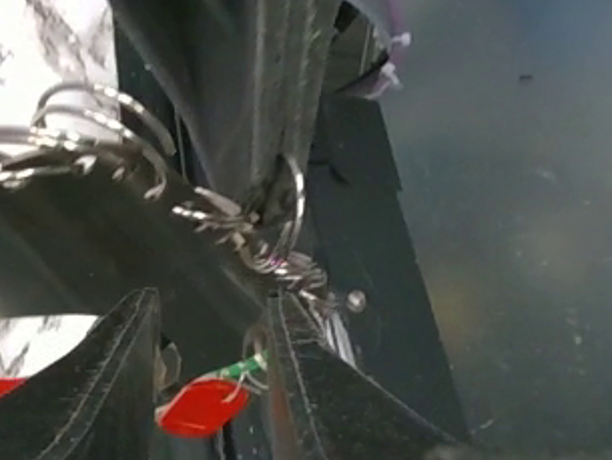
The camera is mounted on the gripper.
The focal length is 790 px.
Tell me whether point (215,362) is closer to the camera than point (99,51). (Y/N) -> Y
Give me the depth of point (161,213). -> 5.2 inches
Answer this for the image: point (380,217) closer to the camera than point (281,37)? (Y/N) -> N
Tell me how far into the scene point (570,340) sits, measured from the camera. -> 18.0 inches
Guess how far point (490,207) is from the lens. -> 19.1 inches
